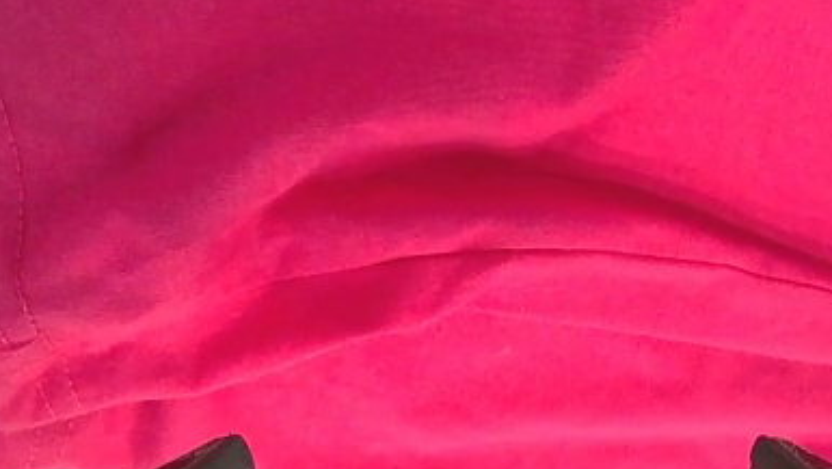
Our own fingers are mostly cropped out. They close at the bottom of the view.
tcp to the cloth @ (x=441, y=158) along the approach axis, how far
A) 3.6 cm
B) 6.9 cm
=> B)
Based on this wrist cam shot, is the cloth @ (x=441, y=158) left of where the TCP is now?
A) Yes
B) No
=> A)
